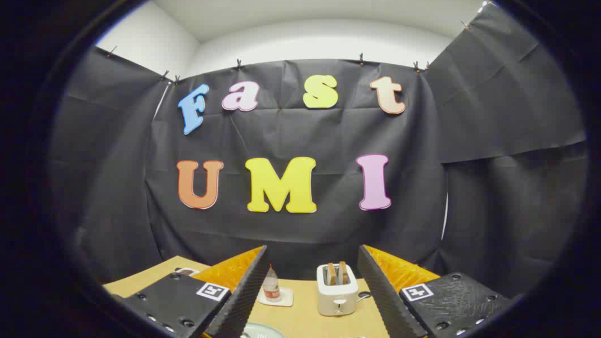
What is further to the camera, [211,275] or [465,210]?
[465,210]

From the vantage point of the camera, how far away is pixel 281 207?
0.865 metres

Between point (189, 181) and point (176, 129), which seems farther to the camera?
point (176, 129)

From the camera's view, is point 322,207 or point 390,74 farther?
point 390,74

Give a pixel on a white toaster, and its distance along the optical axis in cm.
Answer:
(337, 296), 38.3 cm

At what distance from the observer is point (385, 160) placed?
0.844 m

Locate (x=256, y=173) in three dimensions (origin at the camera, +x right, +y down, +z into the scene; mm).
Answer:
(-227, 25, 911)

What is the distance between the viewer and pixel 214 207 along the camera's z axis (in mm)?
886

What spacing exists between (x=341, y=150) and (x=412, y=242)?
0.681 m

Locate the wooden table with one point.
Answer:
(312, 322)

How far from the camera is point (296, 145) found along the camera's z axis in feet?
3.018

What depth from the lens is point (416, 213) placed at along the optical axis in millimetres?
763

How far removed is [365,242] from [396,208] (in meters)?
0.253

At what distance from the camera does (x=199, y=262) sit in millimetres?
830

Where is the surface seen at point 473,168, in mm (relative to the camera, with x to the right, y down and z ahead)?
(797, -3, 551)

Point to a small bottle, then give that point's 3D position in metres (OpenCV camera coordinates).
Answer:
(271, 287), at (-0.112, 0.464, 0.486)

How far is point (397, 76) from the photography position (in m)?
0.962

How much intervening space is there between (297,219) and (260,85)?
934mm

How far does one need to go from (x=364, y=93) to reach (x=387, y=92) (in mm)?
162

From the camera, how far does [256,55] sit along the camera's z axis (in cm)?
122.5
